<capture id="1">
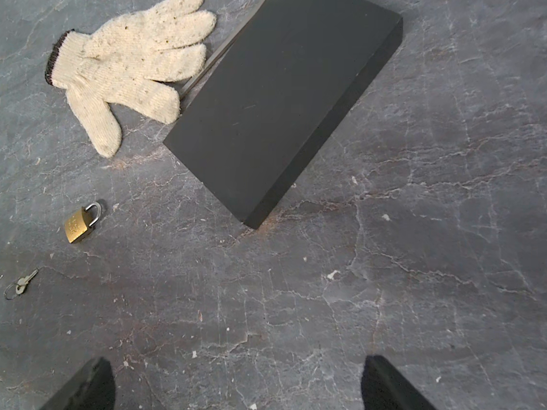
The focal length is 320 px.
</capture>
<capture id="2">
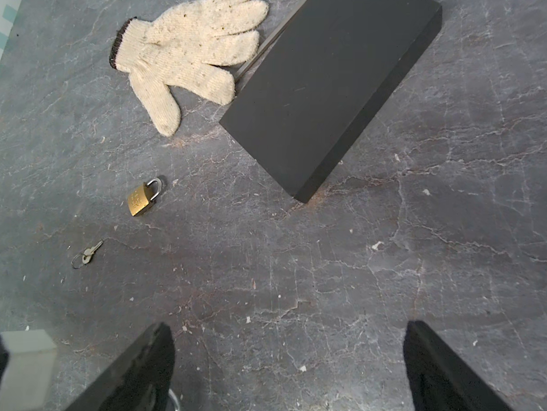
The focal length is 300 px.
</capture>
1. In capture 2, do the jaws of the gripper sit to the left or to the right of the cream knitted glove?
right
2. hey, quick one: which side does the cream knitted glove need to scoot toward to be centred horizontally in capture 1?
right
